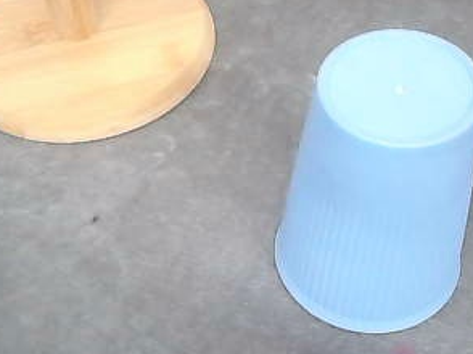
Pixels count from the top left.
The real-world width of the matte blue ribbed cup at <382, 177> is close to 6.5 centimeters.
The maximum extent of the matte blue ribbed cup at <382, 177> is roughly 12.6 centimeters.
